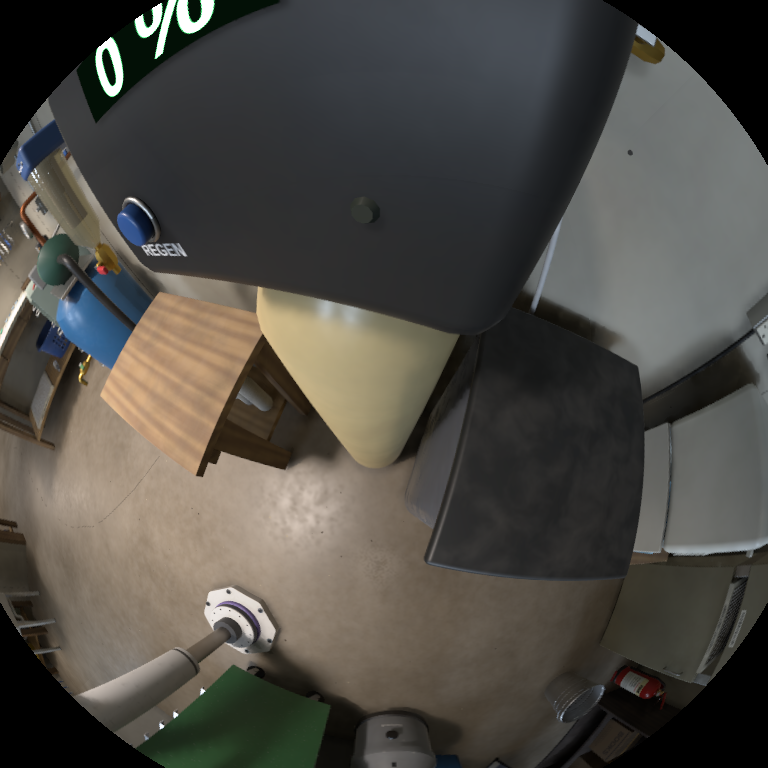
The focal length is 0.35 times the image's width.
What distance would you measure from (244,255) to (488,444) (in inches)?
11.86

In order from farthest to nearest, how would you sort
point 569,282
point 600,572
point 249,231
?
1. point 569,282
2. point 600,572
3. point 249,231

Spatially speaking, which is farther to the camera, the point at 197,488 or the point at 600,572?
the point at 197,488

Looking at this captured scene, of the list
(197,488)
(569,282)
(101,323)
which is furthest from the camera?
(197,488)

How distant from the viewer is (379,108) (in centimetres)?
3.1

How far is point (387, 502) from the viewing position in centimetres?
101.2

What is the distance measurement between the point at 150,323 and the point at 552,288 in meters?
1.081

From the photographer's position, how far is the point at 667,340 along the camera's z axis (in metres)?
0.323

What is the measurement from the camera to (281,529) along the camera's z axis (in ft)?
3.117

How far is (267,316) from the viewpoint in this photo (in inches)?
8.33

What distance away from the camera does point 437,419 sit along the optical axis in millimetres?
615

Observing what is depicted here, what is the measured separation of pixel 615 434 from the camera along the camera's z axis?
0.296 metres

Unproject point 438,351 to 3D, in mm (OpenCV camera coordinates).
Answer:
(47, -28, 227)

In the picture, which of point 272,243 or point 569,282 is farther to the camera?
point 569,282

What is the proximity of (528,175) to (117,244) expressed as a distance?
1399 millimetres

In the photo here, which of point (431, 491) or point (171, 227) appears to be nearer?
point (171, 227)

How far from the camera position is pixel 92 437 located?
102.5 centimetres

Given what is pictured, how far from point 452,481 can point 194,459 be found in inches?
20.88

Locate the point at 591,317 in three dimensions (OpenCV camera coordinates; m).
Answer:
(0.402, -0.129, 0.396)

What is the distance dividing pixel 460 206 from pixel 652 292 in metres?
0.517

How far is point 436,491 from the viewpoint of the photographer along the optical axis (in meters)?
0.352

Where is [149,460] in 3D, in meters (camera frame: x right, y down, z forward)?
(-1.288, 0.420, 1.018)

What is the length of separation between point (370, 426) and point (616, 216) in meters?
0.477
